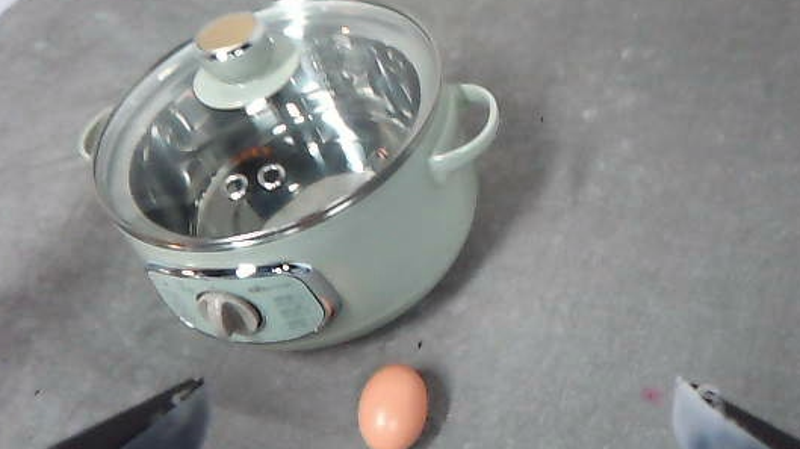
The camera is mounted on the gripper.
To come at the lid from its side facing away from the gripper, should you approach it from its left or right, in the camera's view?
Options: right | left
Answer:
left
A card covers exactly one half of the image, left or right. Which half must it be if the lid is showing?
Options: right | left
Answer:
right
